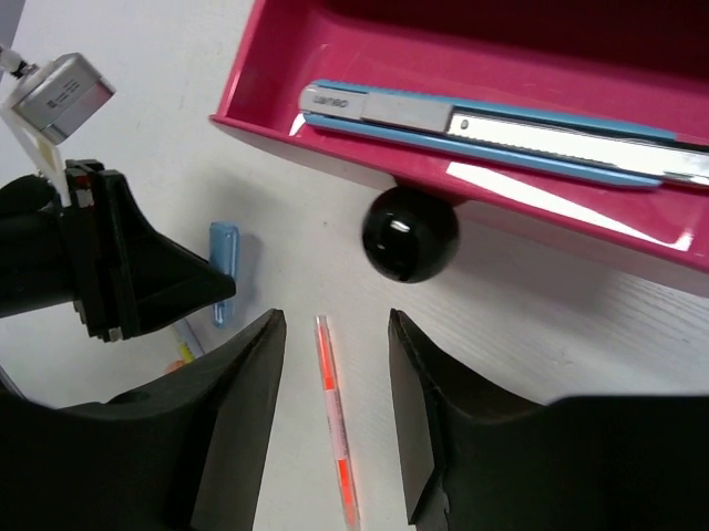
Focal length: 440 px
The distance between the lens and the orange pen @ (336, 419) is 30.8 centimeters.
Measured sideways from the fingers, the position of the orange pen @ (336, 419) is 0.7 centimeters left.
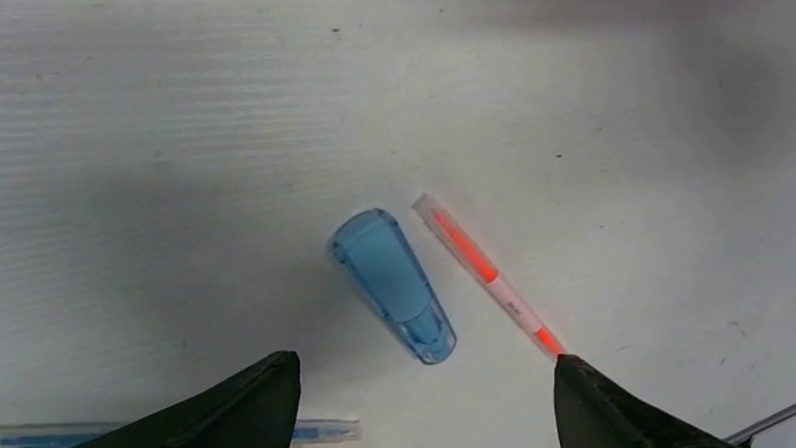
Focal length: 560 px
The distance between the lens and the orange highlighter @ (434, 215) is 23.1 centimeters.
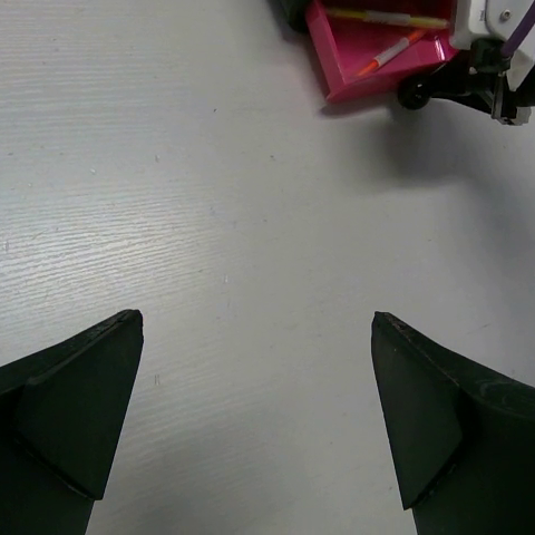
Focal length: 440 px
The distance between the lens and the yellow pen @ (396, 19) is 38.6 centimeters.
